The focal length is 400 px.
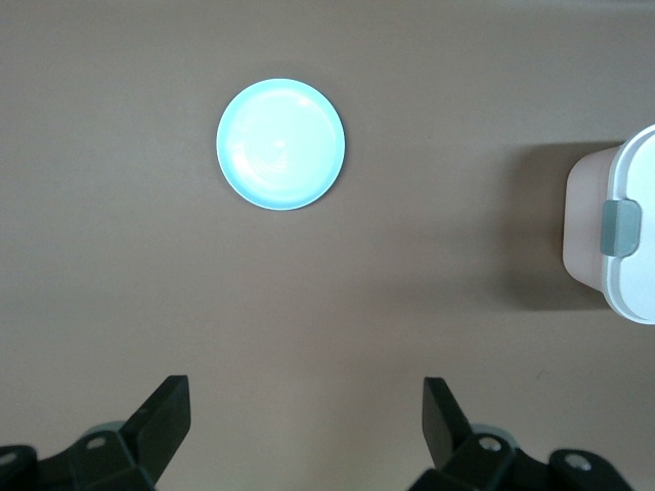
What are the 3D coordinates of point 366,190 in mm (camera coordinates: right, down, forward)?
(54, -89, 597)

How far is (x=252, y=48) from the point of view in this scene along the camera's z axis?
56.8 centimetres

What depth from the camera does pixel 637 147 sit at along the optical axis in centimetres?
44.1

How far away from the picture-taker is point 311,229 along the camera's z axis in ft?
1.987

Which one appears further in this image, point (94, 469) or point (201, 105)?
point (201, 105)

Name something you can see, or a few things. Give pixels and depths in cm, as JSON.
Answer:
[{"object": "table", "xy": [306, 409], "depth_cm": 64.9}]

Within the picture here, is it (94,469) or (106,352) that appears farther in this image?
(106,352)

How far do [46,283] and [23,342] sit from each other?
0.108 m

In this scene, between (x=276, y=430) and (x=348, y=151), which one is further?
(x=276, y=430)

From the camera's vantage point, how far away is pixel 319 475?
0.667 meters

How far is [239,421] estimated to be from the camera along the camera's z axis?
65.3 cm

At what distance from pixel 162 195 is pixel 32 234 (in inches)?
8.47

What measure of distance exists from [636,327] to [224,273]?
658 millimetres

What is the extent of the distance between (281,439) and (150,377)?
0.779 ft

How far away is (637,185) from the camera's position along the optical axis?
446 mm

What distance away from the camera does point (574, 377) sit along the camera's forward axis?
64.0 cm

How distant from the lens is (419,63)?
0.570 m

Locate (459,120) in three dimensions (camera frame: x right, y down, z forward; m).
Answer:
(0.189, -0.191, 0.581)
